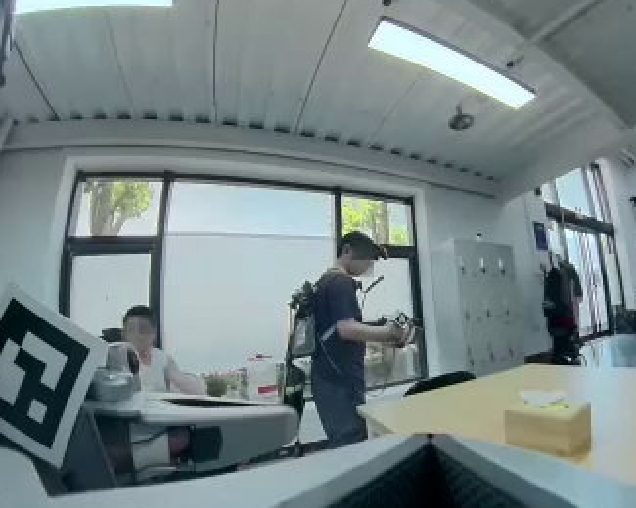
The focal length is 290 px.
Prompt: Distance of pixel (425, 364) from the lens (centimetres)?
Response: 290.1 cm.

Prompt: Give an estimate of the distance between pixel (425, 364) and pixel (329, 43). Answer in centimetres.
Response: 300.9 cm.

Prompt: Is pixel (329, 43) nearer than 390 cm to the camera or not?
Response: Yep.

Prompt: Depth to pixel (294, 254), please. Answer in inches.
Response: 116.1 in.

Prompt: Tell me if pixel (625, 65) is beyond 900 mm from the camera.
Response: Yep.

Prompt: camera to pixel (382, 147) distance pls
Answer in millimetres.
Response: 2889 mm.

